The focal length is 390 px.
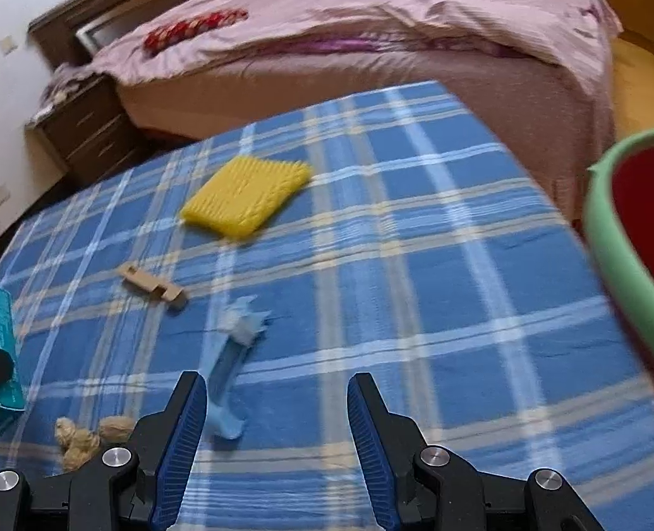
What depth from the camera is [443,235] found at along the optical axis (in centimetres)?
22.2

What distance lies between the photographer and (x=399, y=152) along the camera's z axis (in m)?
0.291

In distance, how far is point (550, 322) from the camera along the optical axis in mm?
166

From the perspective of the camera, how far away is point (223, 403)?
18.0 cm

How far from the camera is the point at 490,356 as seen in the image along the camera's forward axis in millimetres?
164

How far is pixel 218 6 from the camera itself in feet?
5.280

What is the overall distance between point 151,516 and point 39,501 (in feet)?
0.087

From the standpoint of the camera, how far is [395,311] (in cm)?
19.4

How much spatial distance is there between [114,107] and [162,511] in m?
1.945

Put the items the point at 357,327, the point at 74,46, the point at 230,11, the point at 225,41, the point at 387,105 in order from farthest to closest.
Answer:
the point at 74,46 → the point at 230,11 → the point at 225,41 → the point at 387,105 → the point at 357,327

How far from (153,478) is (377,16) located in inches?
36.96

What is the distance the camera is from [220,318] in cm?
21.9

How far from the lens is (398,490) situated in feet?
0.231

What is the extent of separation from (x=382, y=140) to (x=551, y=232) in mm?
159

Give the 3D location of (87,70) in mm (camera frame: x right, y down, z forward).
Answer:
(-1117, -968, 1453)

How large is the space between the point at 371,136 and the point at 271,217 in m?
0.118

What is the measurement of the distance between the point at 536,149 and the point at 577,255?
0.595m

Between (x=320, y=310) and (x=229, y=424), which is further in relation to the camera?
(x=320, y=310)

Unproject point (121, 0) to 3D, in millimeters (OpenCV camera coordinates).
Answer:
(-1088, -1512, 1588)

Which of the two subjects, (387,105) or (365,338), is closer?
(365,338)

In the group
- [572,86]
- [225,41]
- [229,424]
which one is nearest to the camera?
[229,424]

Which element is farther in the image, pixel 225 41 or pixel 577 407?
pixel 225 41

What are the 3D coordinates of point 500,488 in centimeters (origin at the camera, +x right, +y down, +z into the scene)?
(4.1, 4.9, 7.2)
